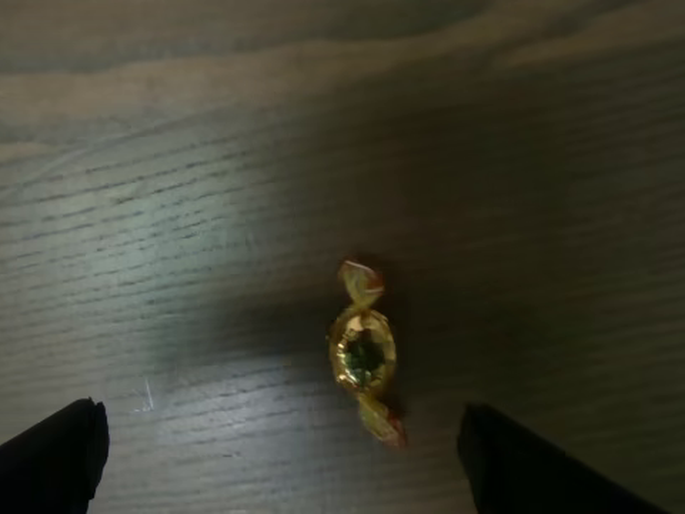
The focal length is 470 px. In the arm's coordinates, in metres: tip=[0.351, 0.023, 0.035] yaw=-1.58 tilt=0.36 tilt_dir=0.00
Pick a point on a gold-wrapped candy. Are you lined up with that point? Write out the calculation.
Gold-wrapped candy: at (363, 344)
Going straight down, the gripper lands at: (291, 334)
Error right in the picture ≈ 0.021 m
Error up in the picture ≈ 0.002 m
Picture right, in the arm's axes = (cos(yaw), sin(yaw)) = (cos(-1.58), sin(-1.58)) = (-0.009, -1.000)
Picture up, in the arm's axes = (-sin(yaw), cos(yaw)) = (1.000, -0.009)
Move = error right × picture right + error up × picture up = 0.021 × (-0.009, -1.000) + 0.002 × (1.000, -0.009) = (0.002, -0.021) m
Goal = tip + move = (0.351, 0.023) + (0.002, -0.021) = (0.353, 0.002) m
Distance to move = √(0.002² + (-0.021)²) = 0.021 m
Lined up (within 0.02 m)? 0.021 ≥ 0.02, so no
